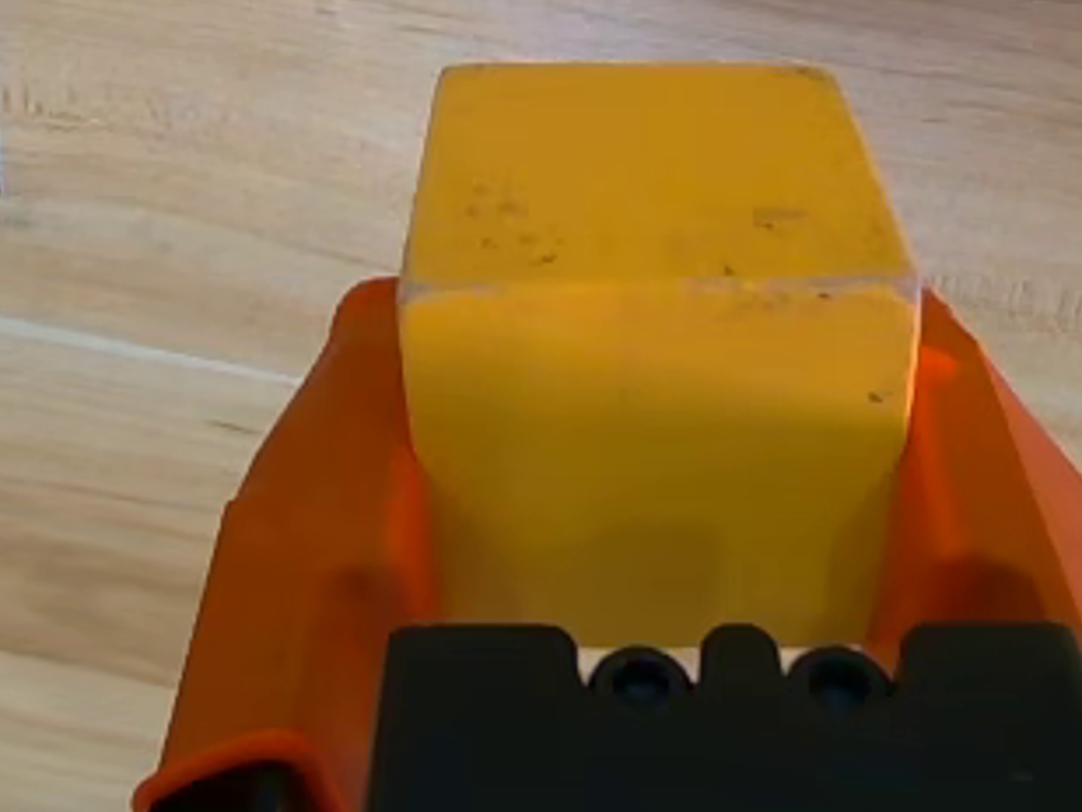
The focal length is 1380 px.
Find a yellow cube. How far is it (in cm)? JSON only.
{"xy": [660, 299], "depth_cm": 11.0}
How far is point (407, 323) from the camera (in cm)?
11.0
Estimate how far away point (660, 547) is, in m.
0.122
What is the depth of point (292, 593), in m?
0.100
